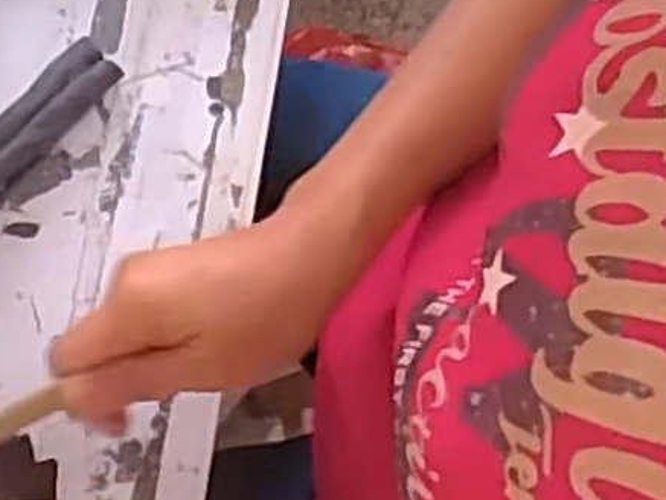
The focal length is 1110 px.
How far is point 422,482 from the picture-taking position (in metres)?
0.380

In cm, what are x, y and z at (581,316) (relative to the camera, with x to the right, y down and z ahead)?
(6.7, 1.8, 32.0)

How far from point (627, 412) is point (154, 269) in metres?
0.196

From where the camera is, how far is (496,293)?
355 mm

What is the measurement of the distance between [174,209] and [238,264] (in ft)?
0.442

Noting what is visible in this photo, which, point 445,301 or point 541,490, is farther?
point 445,301

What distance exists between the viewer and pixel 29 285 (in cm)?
53.8

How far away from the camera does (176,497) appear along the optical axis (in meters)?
0.526

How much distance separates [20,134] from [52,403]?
0.163m

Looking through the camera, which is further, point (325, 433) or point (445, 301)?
point (325, 433)

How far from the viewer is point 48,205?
1.809 ft

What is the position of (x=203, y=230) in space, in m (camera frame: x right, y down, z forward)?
(-0.067, -0.010, 0.565)

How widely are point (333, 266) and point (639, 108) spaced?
0.150 m

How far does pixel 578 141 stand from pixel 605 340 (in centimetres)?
6.6

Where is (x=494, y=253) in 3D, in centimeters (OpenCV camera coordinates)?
(5.0, 0.1, 36.1)

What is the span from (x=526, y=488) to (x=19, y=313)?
29.3cm

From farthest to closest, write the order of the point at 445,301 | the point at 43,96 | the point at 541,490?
the point at 43,96
the point at 445,301
the point at 541,490

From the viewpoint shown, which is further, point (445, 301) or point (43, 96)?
point (43, 96)

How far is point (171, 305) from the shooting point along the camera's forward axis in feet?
1.393

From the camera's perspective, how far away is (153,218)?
561mm

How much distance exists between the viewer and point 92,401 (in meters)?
0.430

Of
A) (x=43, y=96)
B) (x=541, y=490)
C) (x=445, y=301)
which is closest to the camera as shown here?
(x=541, y=490)

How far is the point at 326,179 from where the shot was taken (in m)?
0.460
